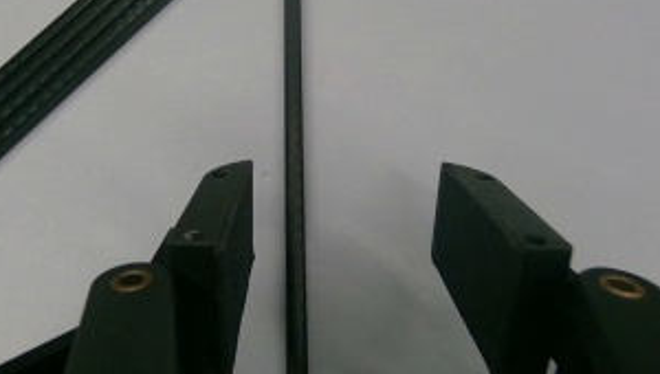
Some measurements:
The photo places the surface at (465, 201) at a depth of 86 mm.
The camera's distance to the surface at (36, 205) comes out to 128 mm.
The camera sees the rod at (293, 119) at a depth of 143 mm.
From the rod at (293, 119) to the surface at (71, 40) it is 79 mm.
